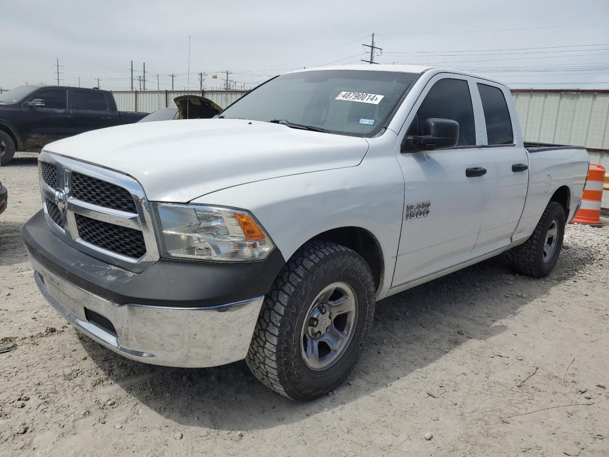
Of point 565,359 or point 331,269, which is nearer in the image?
point 331,269

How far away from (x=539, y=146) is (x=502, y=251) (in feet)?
5.92

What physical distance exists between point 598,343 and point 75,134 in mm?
11719

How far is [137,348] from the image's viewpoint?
7.29 feet

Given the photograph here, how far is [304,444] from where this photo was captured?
2.35 meters

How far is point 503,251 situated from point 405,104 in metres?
1.95

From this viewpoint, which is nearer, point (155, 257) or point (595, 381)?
point (155, 257)

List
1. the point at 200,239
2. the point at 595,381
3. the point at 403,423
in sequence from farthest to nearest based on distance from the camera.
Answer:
1. the point at 595,381
2. the point at 403,423
3. the point at 200,239

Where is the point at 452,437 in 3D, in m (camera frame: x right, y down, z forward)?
(0.73, 1.03, 2.47)

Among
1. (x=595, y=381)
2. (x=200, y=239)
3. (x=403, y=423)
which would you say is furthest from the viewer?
(x=595, y=381)

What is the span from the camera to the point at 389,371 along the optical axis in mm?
3059

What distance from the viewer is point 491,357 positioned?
3338mm

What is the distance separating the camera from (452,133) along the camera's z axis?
304cm

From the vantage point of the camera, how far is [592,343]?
12.1 ft

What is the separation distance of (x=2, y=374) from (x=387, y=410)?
209 centimetres

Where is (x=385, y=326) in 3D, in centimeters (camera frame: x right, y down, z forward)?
(60, 72, 370)

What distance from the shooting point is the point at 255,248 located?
7.22 feet

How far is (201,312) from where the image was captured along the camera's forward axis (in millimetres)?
2104

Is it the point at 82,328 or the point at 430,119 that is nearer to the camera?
the point at 82,328

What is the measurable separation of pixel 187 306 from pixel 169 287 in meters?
0.11

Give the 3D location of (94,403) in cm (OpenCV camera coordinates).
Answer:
(-106, 89, 254)

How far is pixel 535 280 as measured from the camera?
5113 mm

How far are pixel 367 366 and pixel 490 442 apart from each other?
852 mm
